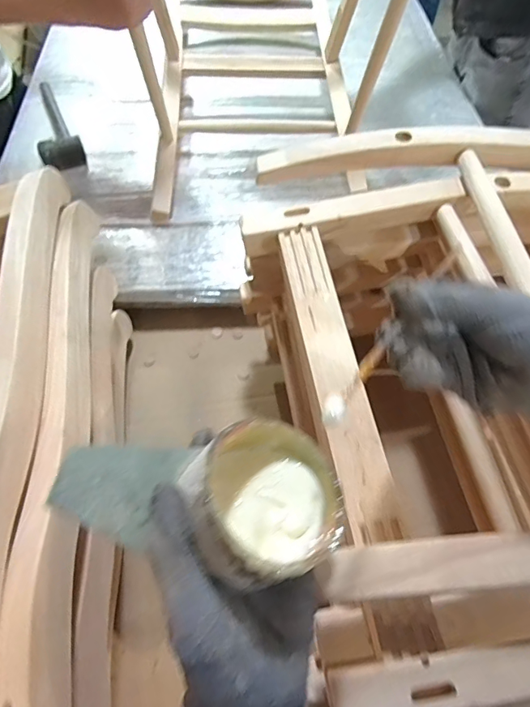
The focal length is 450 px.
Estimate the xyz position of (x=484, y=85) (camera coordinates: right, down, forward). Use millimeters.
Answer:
(492, -601, 1019)

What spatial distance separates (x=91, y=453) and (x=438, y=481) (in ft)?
1.80

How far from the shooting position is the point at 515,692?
0.29 meters

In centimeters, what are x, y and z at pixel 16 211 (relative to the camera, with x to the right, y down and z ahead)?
(-28.0, -16.0, 51.2)

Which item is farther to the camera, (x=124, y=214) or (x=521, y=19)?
(x=521, y=19)

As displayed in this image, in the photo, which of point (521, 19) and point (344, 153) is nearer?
point (344, 153)

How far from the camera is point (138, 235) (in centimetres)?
78.3

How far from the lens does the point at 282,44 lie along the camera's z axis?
1.14 m

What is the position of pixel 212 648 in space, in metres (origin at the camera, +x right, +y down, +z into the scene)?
(-0.024, 0.137, 0.211)

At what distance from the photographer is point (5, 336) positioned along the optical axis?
0.44 metres

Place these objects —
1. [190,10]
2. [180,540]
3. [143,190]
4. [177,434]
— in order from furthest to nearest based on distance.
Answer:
[190,10]
[143,190]
[177,434]
[180,540]

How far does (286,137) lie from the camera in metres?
0.90

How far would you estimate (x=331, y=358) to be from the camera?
42.1cm

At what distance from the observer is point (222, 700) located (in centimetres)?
21.2

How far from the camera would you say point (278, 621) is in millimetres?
242

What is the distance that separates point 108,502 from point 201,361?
51.3 centimetres

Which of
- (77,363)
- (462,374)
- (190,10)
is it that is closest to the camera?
(462,374)

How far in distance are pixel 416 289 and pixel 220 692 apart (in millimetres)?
233

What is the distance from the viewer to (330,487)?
0.26m

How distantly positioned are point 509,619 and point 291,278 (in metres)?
0.34

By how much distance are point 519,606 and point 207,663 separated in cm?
24.7

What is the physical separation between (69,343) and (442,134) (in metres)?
0.46

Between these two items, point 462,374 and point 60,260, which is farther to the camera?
point 60,260
